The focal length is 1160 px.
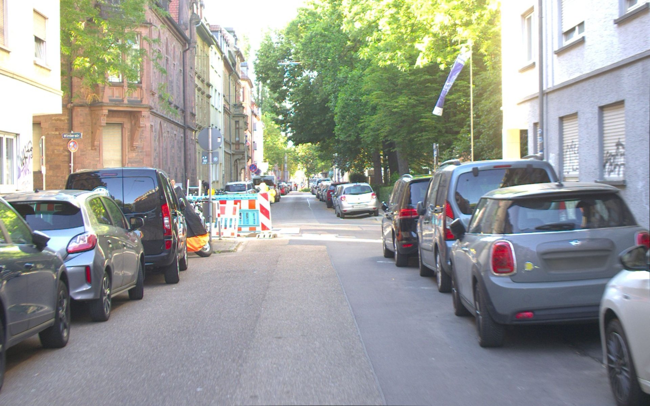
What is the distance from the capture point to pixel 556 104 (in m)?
25.7

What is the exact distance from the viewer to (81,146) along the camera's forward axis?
40.8m

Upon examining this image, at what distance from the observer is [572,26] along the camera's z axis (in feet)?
80.5

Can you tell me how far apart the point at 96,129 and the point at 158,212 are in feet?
102

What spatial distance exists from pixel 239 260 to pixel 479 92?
110 feet

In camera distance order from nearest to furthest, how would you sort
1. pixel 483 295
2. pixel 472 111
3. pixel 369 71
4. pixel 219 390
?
pixel 219 390 < pixel 483 295 < pixel 472 111 < pixel 369 71

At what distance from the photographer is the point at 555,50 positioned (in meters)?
25.7

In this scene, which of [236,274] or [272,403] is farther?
[236,274]

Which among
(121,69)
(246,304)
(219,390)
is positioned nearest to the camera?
(219,390)

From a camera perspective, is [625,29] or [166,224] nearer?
[166,224]

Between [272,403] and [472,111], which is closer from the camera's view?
[272,403]

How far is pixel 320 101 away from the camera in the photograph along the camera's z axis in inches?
3117

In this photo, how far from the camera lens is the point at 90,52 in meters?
42.1

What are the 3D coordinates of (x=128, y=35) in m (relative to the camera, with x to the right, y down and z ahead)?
(-7.06, -5.88, 42.06)

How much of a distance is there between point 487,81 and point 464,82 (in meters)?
2.60

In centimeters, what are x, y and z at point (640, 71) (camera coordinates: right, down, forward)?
(523, -208, 1910)

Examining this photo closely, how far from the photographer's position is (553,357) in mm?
10027

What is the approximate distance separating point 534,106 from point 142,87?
59.3 ft

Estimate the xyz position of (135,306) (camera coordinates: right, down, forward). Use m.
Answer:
(-2.36, 1.34, 14.56)

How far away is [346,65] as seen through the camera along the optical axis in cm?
6687

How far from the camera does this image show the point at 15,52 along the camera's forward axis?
2578 centimetres

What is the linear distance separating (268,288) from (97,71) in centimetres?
2513

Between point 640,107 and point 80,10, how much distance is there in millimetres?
24018
